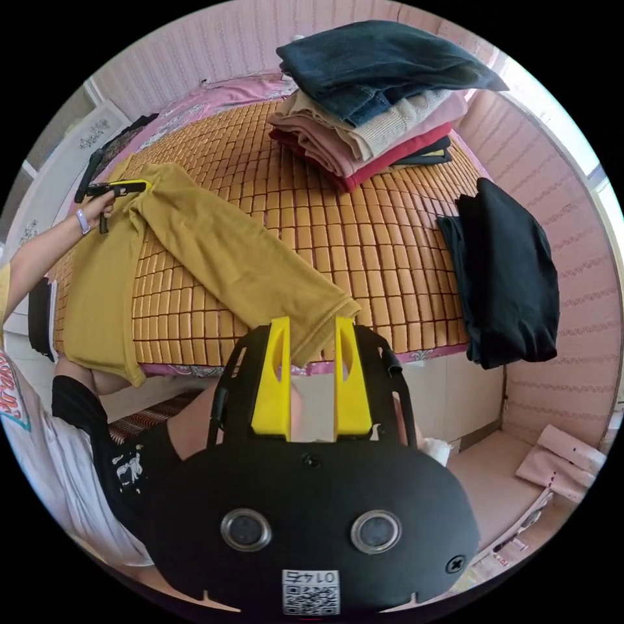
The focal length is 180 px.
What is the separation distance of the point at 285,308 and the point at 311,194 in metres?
0.21

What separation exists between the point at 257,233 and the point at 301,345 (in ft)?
0.60

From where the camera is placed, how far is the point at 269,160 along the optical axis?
29.4 centimetres

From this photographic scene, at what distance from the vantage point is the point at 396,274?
10.02 inches

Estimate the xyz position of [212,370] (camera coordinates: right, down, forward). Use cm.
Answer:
(-16.2, 8.3, 26.2)

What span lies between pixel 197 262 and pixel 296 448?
1.030 ft

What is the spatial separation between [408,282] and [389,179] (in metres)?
0.22

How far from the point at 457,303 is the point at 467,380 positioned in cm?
92.5

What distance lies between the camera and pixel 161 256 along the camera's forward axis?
0.27 metres

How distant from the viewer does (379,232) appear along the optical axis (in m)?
0.26

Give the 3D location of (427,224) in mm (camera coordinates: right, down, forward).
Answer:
(209, -172, 267)

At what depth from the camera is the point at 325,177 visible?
281 mm

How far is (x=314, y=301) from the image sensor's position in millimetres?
243

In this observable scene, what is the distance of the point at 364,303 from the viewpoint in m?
0.25

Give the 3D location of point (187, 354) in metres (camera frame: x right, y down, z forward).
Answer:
(-0.199, 0.056, 0.247)

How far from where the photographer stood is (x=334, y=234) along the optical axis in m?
0.26

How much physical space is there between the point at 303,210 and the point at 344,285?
14.7 cm

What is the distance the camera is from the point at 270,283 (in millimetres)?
251
